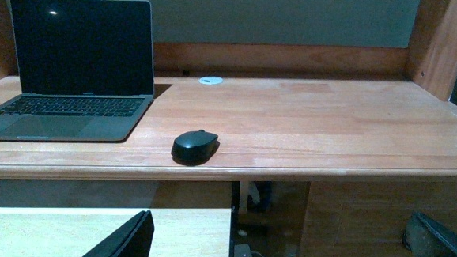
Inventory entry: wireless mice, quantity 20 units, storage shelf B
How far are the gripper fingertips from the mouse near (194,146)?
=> 37.3 centimeters away.
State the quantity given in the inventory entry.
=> 20 units
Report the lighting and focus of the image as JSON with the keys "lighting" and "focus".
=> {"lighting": "bright on the desktop, darker underneath the desk", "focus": "mostly clear"}
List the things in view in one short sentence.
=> There is a laptop, a black mouse, a small round white and blue item, a wooden desk and parts of a dark gripper.
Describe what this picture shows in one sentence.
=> An open laptop with a dark screen and a black computer mouse sit on a light wooden desk, with dark gripper parts visible at the bottom of the view.
